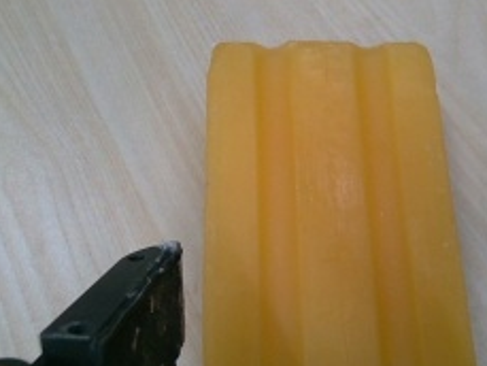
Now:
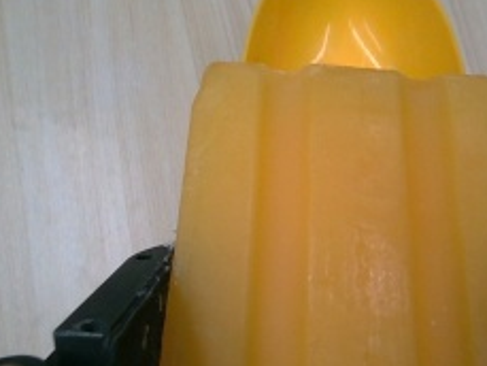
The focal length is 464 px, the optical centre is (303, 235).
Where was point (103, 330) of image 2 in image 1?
on the gripper
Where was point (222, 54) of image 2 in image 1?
out of view
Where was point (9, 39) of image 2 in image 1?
out of view
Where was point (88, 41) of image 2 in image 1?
out of view
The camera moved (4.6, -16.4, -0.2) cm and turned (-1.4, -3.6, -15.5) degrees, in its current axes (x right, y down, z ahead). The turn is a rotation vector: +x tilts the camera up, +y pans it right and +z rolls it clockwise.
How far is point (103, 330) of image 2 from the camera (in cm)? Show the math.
Same point in image 1: it moves with the camera, so can't triangulate
Depth ≈ 6.2 cm
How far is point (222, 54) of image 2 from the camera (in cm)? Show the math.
Same point in image 1: out of view, so can't triangulate
Depth ≈ 21.9 cm
